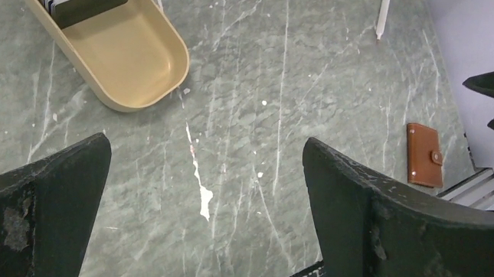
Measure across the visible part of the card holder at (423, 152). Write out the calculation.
Physical size ≈ 10.5 cm
Opposite edges: (425, 126), (425, 185)
Size in pixels = 185 - 126 = 59 px
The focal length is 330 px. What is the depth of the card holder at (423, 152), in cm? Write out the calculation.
Depth = focal length · physical size / size in pixels = 330 · 10.5 / 59 = 58.7 cm
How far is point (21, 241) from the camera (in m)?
0.083
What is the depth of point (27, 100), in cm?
31.6
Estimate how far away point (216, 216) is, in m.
0.384
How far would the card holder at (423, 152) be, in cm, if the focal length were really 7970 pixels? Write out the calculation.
Depth = focal length · physical size / size in pixels = 7970 · 10.5 / 59 = 1418.4 cm
